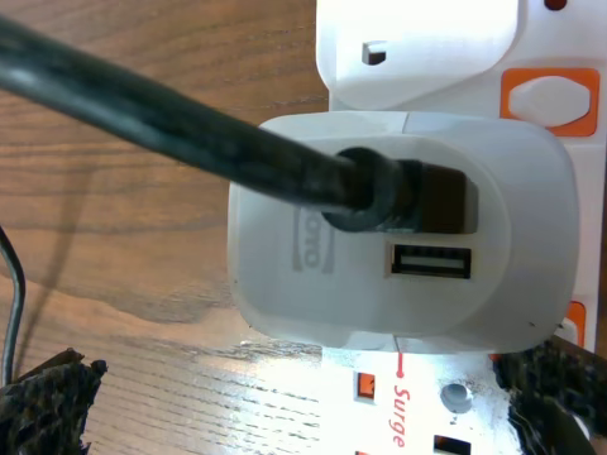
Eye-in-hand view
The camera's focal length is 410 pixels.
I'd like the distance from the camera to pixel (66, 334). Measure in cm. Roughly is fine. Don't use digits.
nineteen centimetres
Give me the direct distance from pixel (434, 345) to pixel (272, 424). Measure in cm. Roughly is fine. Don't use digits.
ten centimetres
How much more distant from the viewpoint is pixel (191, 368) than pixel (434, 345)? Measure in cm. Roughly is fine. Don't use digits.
nine centimetres
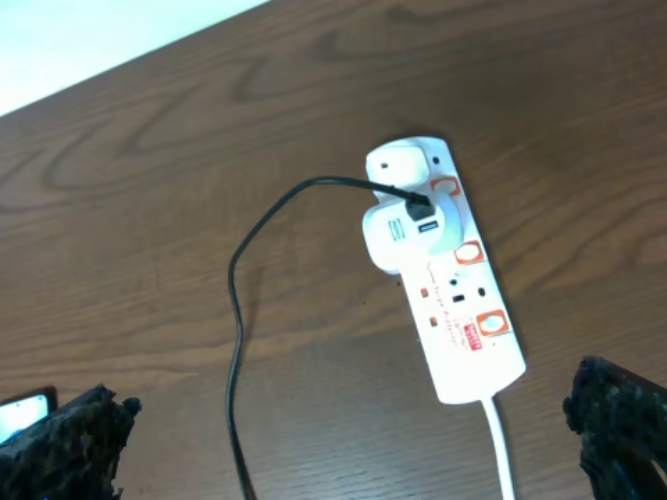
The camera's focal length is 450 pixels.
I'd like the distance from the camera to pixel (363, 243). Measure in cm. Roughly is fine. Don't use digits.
thirty-nine centimetres
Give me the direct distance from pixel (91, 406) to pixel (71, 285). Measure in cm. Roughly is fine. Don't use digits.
forty-three centimetres
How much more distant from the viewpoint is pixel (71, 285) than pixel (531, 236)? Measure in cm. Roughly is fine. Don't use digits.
ten centimetres
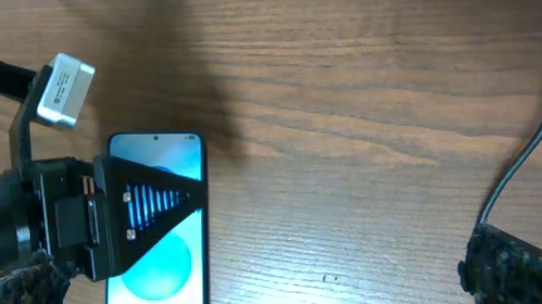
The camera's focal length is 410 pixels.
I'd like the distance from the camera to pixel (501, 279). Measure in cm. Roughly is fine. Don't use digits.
eight centimetres
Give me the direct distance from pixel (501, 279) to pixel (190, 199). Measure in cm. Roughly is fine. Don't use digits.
twenty-one centimetres
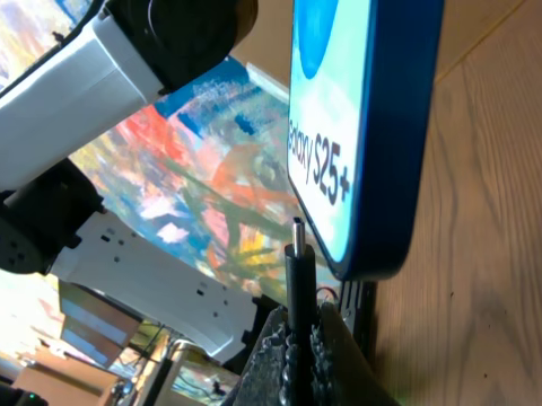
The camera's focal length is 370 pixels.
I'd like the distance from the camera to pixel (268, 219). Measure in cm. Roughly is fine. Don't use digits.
one hundred fifteen centimetres
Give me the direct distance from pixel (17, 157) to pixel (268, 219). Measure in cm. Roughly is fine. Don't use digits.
eighty-nine centimetres
